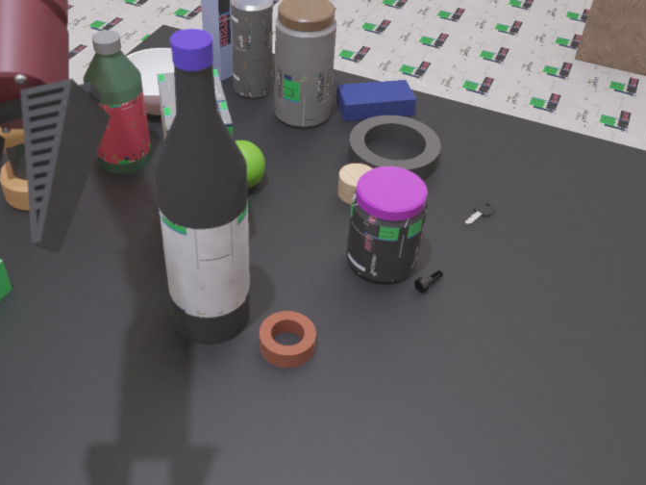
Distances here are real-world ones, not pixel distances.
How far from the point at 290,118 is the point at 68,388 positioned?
45.5 centimetres

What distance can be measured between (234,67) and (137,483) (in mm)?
584

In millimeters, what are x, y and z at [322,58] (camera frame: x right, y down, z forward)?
(-1, -223, 912)

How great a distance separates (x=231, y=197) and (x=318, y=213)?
0.266 metres

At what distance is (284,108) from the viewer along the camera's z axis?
96.3 centimetres

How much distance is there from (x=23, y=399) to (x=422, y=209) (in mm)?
410

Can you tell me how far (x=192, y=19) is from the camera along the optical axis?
8.220ft

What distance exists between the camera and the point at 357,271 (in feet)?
2.584

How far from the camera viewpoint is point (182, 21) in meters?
2.493

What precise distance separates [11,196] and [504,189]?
1.870 feet

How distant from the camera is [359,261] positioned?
0.776 metres

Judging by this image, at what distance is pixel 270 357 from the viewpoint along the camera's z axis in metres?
0.699

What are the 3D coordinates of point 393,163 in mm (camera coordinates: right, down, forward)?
(84, -94, 897)

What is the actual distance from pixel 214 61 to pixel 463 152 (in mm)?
364

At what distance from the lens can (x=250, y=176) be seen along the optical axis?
85.2 cm

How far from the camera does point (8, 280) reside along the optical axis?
741 millimetres

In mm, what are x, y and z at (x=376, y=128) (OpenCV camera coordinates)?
(67, -144, 953)

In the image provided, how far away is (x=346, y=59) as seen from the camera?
2.367 meters
